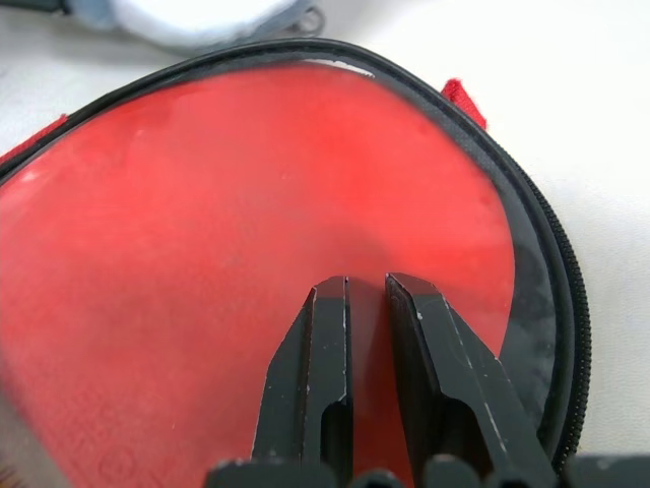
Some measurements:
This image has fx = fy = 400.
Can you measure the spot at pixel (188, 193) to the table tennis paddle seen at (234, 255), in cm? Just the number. 2.7
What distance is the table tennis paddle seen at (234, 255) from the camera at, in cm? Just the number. 11.1
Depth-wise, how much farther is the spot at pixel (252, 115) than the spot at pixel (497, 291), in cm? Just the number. 3.0
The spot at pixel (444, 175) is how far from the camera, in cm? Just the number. 11.9
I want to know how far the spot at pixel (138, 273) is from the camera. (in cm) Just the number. 10.9
